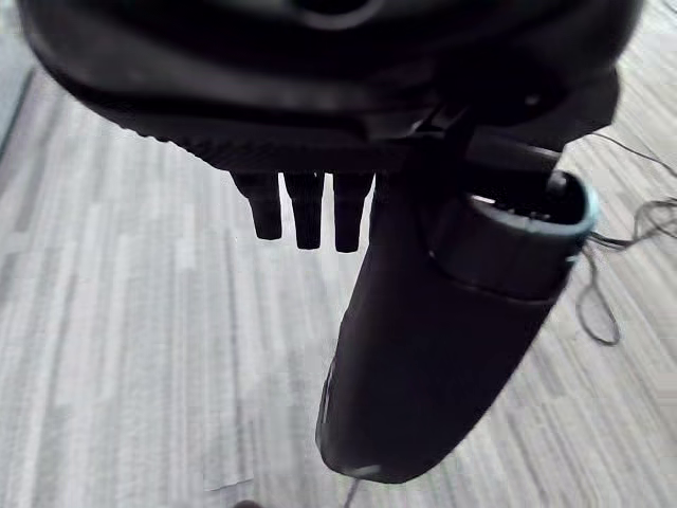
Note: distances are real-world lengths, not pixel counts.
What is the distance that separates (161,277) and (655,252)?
1220 millimetres

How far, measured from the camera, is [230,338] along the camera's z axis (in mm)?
640

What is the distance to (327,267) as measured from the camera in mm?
739

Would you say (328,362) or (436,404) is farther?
(328,362)

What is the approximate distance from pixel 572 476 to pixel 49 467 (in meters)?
0.872

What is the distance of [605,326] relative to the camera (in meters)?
0.697

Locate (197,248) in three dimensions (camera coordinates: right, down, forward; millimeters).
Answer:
(-362, -42, 741)

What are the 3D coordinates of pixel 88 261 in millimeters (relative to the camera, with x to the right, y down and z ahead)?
(-582, -10, 698)

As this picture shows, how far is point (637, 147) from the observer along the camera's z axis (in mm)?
1053

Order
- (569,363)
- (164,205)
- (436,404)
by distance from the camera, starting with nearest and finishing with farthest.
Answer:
(436,404), (569,363), (164,205)

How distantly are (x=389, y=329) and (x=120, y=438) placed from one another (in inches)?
26.55

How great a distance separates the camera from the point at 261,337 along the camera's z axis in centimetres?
64.6

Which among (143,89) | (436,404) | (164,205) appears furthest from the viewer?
(164,205)

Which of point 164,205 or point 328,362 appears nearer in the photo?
point 328,362

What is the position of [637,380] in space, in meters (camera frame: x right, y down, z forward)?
(0.578, 0.232, 0.638)

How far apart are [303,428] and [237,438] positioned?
113 mm

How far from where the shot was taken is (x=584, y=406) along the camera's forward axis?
0.602 m

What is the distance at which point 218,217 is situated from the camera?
0.790 metres

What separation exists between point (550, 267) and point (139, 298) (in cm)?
78.1

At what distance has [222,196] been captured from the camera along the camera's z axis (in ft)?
2.702

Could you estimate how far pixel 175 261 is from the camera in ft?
2.355

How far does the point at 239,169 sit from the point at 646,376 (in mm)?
885

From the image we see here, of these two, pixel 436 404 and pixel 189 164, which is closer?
pixel 436 404
